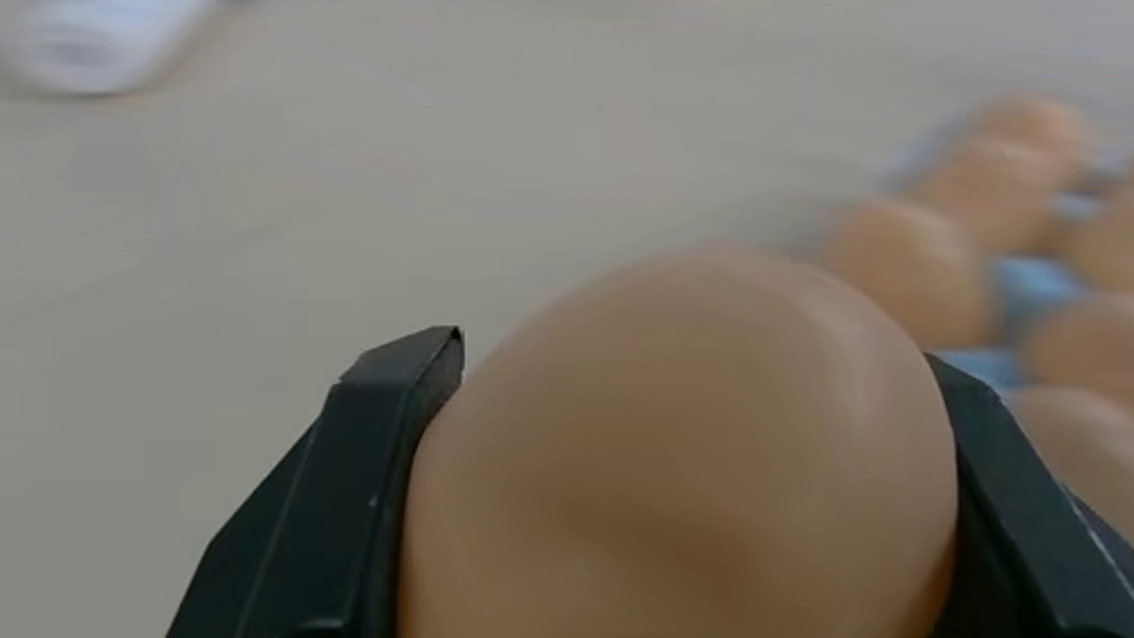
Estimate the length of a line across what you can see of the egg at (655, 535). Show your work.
Physical size ≈ 4.1 cm
Endpoints: (405, 535), (953, 535)
Apparent size = 953 − 405 = 548 px
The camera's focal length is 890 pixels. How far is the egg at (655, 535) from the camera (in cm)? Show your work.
Distance = focal length × physical size ÷ apparent size = 890 × 4.1 ÷ 548 = 6.7 cm
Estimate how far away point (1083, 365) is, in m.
0.173
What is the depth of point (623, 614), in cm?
6.1
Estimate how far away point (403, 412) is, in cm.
7.4
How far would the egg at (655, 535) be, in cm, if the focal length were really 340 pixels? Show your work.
Distance = focal length × physical size ÷ apparent size = 340 × 4.1 ÷ 548 = 2.5 cm
